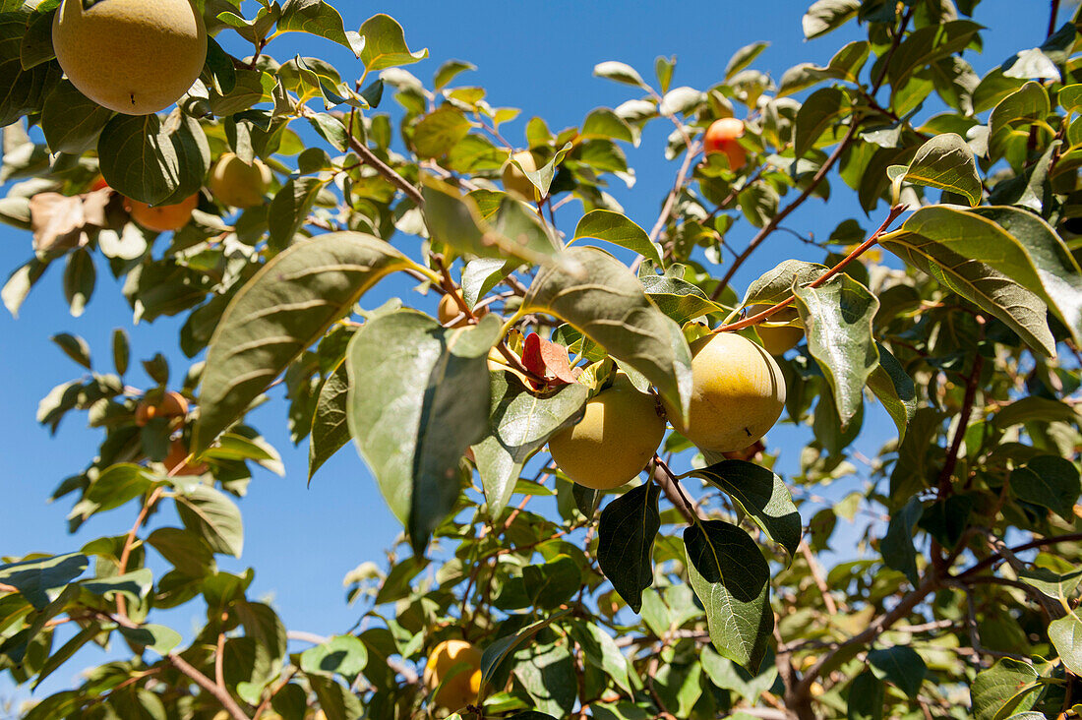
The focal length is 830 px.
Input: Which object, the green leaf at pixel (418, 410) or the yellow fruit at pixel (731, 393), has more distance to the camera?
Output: The yellow fruit.
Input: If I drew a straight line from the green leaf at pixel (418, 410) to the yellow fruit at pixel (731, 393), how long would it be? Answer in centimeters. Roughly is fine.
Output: 17 centimeters.
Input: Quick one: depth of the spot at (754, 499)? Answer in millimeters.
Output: 443 millimeters.
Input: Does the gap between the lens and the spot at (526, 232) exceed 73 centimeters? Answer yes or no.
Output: No.
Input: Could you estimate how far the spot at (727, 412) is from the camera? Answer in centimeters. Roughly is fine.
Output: 42 centimeters.
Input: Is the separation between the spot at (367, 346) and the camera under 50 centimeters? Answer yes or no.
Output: Yes.
